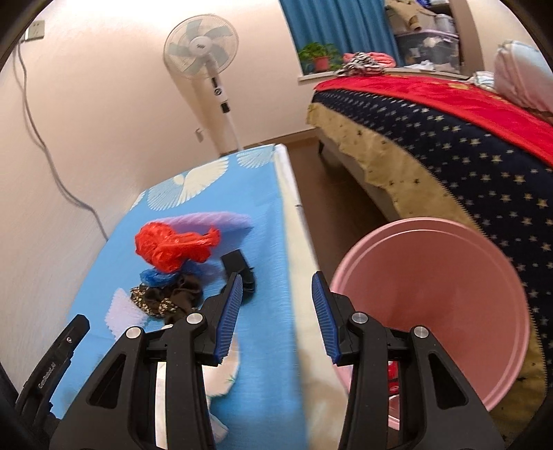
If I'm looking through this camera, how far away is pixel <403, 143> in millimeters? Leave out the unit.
329
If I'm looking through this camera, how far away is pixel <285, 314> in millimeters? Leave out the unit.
171
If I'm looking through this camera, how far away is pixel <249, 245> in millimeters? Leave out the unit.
272
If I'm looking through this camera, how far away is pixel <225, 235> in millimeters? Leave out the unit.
302
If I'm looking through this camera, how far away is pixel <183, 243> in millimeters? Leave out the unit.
199
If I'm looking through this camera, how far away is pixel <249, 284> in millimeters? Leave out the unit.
209
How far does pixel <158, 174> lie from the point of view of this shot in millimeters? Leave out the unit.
724
